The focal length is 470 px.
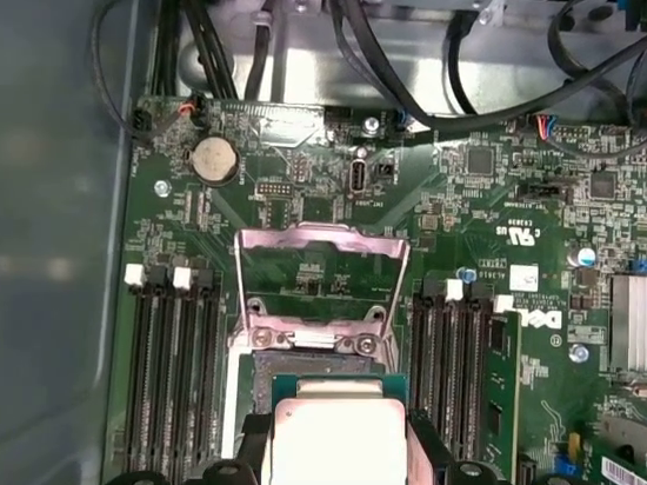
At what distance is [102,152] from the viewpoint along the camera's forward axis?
19.2cm

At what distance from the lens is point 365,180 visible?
0.204 meters

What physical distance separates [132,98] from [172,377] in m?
0.129

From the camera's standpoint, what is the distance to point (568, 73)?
21.3 cm

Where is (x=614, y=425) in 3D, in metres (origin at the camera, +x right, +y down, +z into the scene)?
(0.113, 0.071, 0.183)

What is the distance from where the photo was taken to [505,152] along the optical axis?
22.0 cm

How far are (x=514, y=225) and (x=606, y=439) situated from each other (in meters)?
0.095

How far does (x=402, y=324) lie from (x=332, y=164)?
0.080 meters

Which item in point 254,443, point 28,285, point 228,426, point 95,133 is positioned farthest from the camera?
point 228,426

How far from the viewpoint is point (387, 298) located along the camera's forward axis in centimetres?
21.3

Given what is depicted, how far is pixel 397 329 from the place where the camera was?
0.212 metres

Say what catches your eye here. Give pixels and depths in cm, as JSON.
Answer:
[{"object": "green motherboard", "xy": [467, 223], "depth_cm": 21.7}, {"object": "cpu cover", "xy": [320, 236], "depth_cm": 15.9}]

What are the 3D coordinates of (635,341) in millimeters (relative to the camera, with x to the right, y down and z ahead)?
(135, 43, 203)

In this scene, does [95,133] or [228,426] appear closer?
[95,133]

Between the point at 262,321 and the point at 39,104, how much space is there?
0.119 metres

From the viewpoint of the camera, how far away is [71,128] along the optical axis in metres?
0.165

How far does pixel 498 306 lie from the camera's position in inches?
7.64

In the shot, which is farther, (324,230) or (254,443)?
(324,230)
